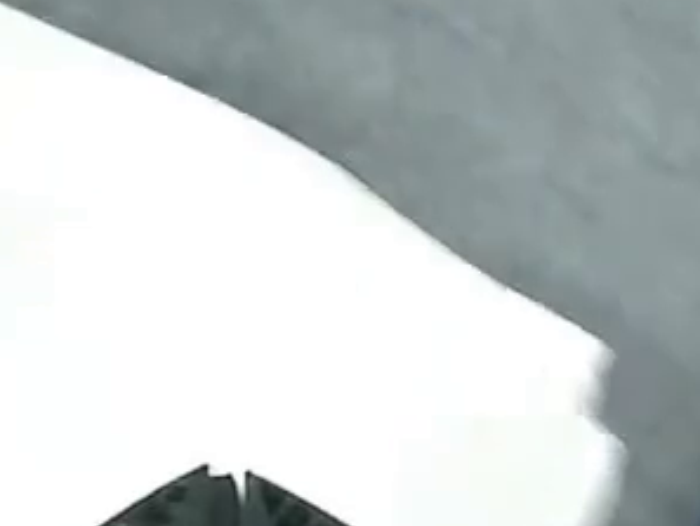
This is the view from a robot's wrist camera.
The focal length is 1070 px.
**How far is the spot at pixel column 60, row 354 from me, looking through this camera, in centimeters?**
Roughly 20.4 centimeters from the viewpoint.

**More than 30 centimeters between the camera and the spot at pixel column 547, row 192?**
no

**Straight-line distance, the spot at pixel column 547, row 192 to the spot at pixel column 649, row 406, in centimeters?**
Approximately 5.0 centimeters.

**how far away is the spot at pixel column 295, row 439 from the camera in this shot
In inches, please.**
Roughly 8.3 inches from the viewpoint.

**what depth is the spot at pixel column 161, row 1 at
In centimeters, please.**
It's roughly 21.0 centimeters from the lens.

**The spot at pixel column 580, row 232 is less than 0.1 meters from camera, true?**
no

